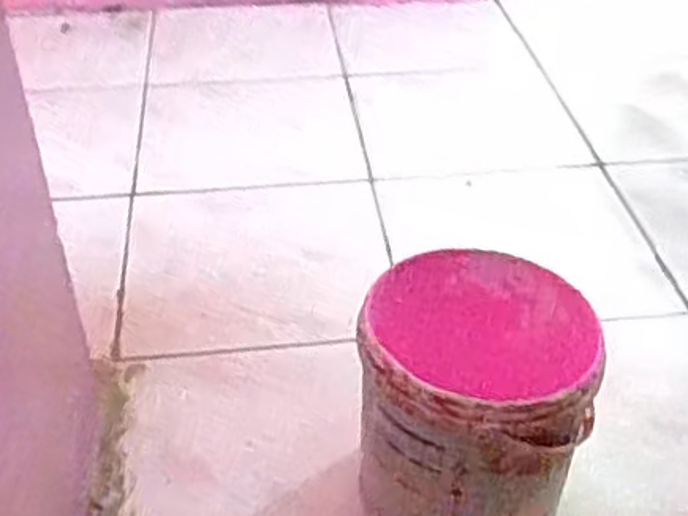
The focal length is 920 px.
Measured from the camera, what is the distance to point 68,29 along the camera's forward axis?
1573 millimetres

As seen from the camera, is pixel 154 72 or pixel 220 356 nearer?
pixel 220 356

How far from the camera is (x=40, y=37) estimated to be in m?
1.562

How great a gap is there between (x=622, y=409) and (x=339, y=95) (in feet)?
2.373

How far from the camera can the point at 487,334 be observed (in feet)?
2.182

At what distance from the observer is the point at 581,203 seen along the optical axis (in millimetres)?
1147

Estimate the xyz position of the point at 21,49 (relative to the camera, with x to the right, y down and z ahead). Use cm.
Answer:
(-54.5, -35.1, 157.1)

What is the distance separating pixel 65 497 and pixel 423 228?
52.6 centimetres

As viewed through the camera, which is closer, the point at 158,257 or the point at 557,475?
the point at 557,475

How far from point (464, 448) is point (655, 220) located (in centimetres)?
59.2

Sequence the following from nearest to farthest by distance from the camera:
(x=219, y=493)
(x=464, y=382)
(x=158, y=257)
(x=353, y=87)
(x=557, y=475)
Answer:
(x=464, y=382), (x=557, y=475), (x=219, y=493), (x=158, y=257), (x=353, y=87)

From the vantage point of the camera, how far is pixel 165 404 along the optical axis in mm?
873

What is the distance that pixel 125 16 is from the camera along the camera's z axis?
5.124 feet

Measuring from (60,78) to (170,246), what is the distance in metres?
0.667

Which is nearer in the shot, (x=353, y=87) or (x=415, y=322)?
(x=415, y=322)

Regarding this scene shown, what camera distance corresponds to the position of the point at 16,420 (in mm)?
815

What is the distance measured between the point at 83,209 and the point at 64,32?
0.565 metres

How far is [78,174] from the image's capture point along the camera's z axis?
3.998ft

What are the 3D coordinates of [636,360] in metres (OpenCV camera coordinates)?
(0.290, 0.101, 0.911)

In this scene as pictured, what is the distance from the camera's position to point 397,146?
1590 mm

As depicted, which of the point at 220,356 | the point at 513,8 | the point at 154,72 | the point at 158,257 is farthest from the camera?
the point at 513,8

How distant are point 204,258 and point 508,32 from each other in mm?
755

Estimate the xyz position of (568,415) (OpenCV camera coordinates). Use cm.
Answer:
(15.6, 10.9, 63.6)
